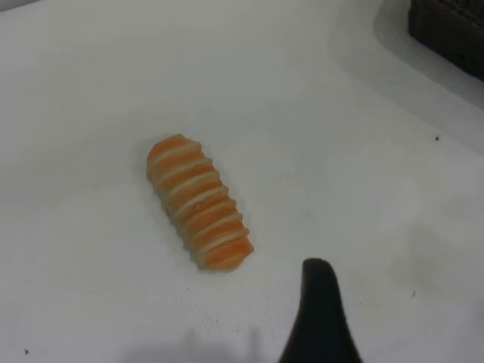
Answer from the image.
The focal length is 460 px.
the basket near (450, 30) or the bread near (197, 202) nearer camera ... The bread
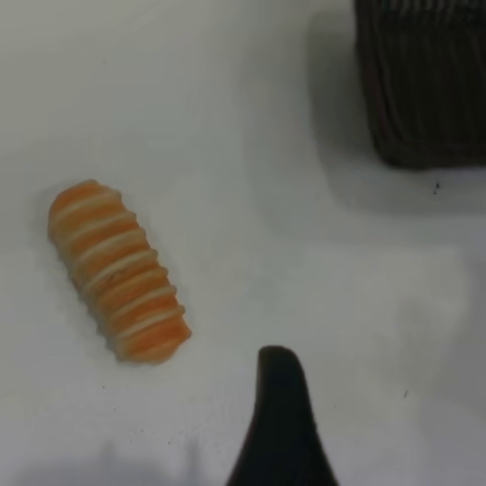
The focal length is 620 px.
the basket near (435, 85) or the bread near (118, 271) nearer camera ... The bread
